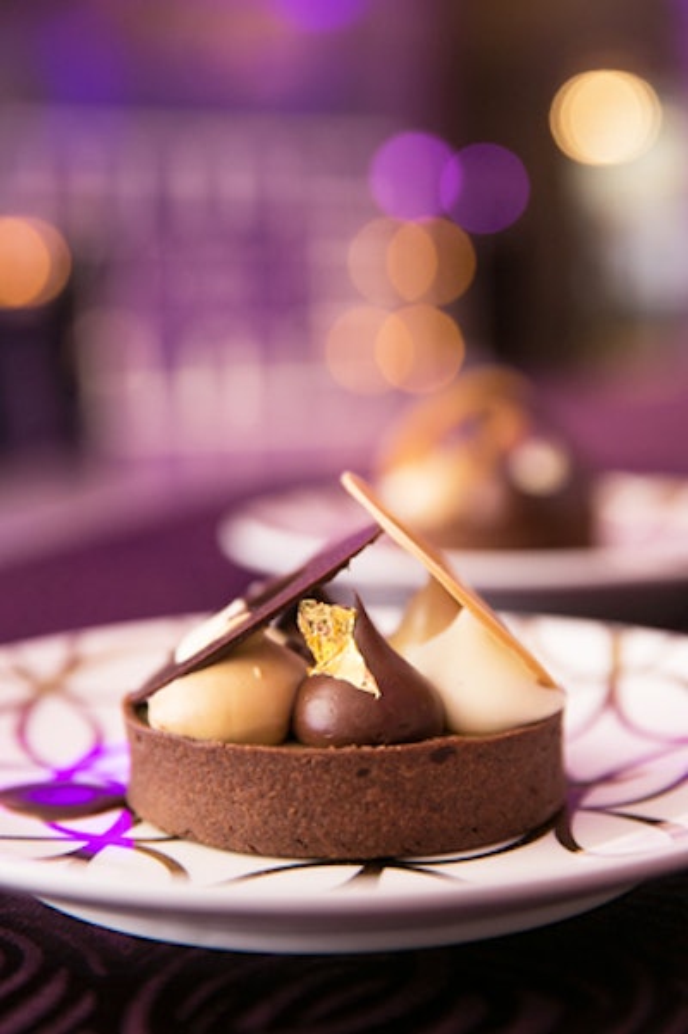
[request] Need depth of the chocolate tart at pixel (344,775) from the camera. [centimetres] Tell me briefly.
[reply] The depth is 39.4 centimeters.
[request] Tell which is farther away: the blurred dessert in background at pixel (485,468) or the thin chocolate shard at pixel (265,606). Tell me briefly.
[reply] The blurred dessert in background is farther.
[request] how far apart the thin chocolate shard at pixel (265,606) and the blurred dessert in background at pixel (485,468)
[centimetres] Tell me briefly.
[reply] Around 23.0 centimeters.
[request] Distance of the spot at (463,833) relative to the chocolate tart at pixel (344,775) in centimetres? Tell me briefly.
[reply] About 2.4 centimeters apart.
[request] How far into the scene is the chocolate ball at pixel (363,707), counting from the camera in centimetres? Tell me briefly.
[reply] The camera is 39.5 centimeters from the chocolate ball at pixel (363,707).
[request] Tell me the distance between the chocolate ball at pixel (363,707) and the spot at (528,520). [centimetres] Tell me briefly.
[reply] It's about 22.6 centimeters.
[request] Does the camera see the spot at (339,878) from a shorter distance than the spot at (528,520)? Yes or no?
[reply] Yes.
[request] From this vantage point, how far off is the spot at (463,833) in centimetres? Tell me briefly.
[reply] 39.6 centimeters or so.
